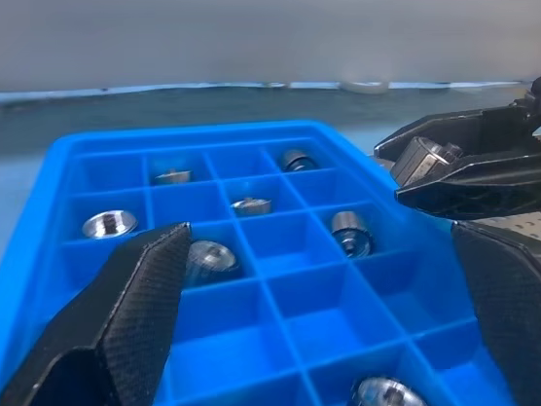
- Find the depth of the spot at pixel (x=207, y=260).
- around 23.2cm
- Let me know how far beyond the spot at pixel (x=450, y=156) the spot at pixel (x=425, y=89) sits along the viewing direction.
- around 58.4cm
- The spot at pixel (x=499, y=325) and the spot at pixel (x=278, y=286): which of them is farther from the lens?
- the spot at pixel (x=278, y=286)
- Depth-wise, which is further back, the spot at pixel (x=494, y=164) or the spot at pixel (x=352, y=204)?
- the spot at pixel (x=352, y=204)
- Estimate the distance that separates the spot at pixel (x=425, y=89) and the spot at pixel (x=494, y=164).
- around 68.0cm
